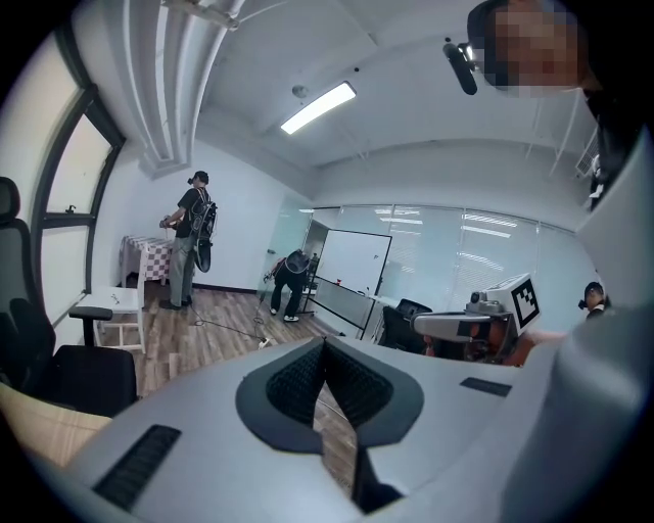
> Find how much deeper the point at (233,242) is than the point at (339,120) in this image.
About 67 cm.
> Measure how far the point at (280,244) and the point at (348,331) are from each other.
About 223 cm.
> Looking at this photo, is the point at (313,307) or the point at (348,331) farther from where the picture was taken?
The point at (313,307).
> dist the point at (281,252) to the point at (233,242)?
About 105 cm.
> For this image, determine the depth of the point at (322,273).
About 263 cm.
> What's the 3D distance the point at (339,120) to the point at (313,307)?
About 342 cm.
